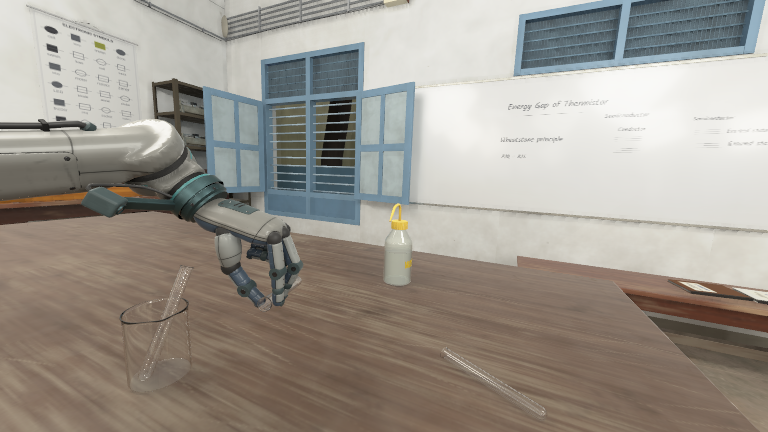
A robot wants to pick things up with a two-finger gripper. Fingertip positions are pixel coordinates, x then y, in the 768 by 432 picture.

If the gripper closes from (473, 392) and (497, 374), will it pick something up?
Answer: Yes

